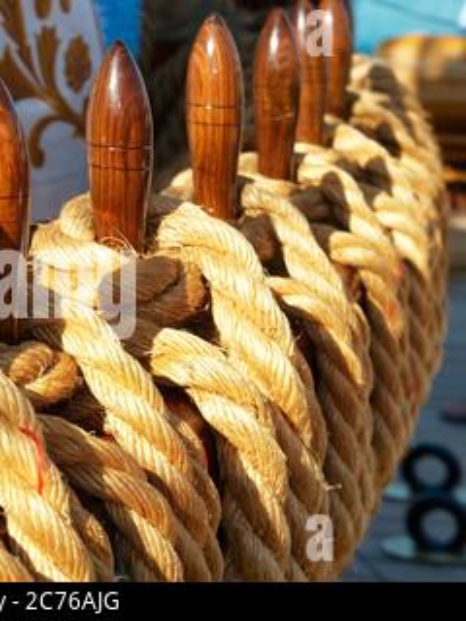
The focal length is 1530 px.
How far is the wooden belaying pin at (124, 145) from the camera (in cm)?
87.3
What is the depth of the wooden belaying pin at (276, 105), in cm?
116.8
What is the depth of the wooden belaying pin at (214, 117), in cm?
101.3
